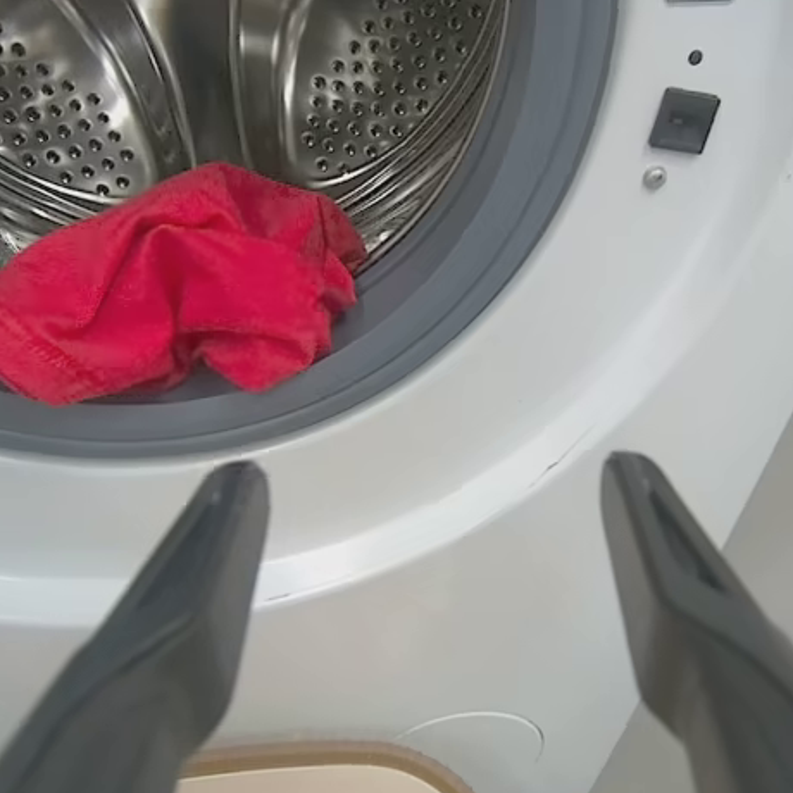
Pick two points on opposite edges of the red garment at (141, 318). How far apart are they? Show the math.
Physical size ≈ 14.6 cm
Endpoints: (4, 381), (348, 224)
Apparent size = sqrt((348 - 4)^2 + (381 - 224)^2) = 378 px
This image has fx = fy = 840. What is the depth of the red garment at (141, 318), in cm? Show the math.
Depth = focal length * physical size / apparent size = 840 * 14.6 / 378 = 32.4 cm
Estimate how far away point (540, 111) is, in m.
0.286
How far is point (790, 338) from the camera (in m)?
0.349
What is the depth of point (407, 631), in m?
0.408
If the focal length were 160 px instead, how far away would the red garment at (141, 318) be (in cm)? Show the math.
Depth = focal length * physical size / apparent size = 160 * 14.6 / 378 = 6.2 cm
